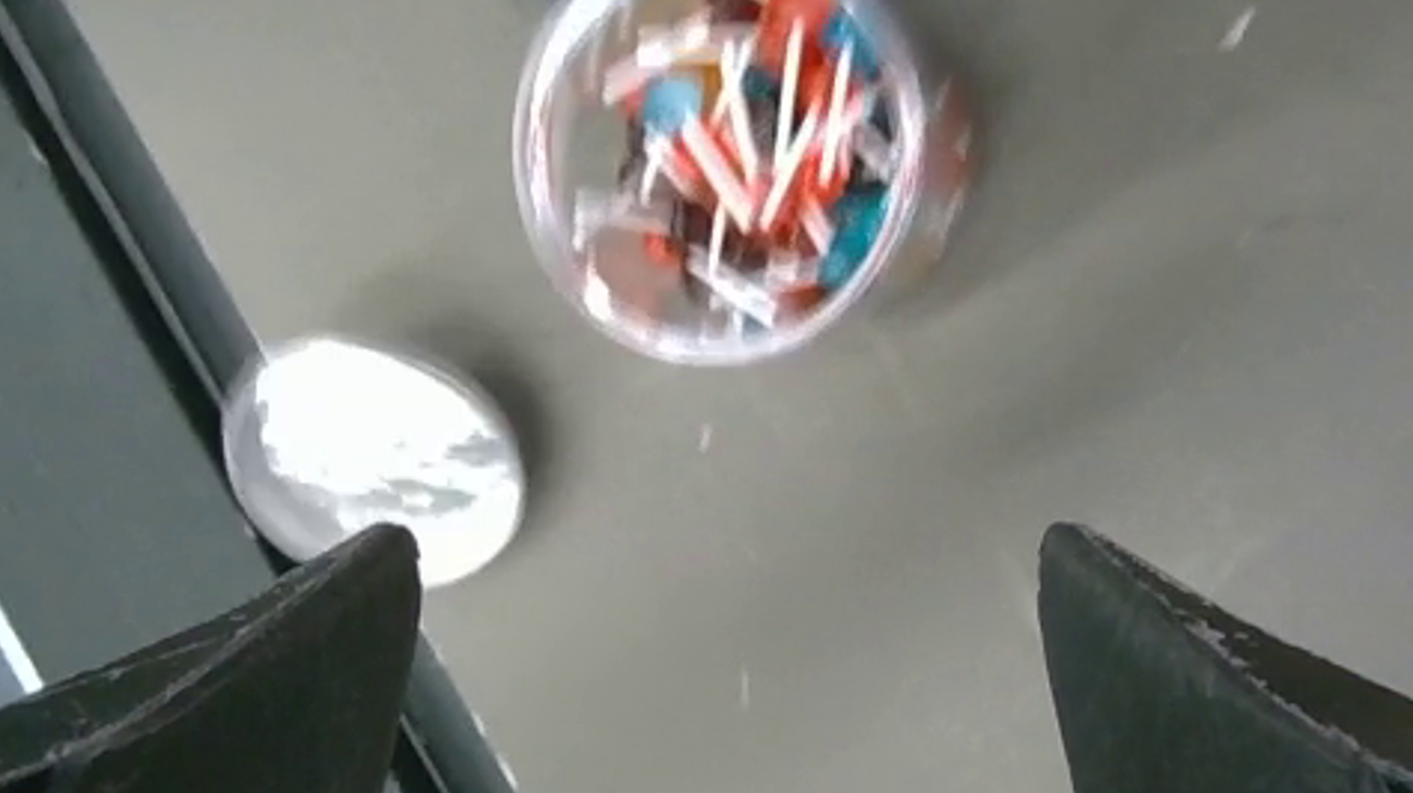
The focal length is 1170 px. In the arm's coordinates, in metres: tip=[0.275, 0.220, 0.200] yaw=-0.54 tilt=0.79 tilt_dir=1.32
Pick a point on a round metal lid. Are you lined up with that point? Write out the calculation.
Round metal lid: pixel (350, 439)
Spot straight below the gripper: (916, 393)
Error right in the image ≈ -0.185 m
Error up in the image ≈ -0.024 m
Image right, in the arm's axes = (cos(yaw), sin(yaw)) = (cos(-0.54), sin(-0.54)) = (0.858, -0.514)
Image up, in the arm's axes = (-sin(yaw), cos(yaw)) = (0.514, 0.858)
Move = error right * image right + error up * image up = -0.185 * (0.858, -0.514) + (-0.024) * (0.514, 0.858) = (-0.171, 0.074) m
Target = tip + move = (0.275, 0.220) + (-0.171, 0.074) = (0.104, 0.294) m
Length of the move = sqrt((-0.171)^2 + 0.074^2) = 0.186 m
Lined up (within 0.02 m)? 0.186 >= 0.02, so no
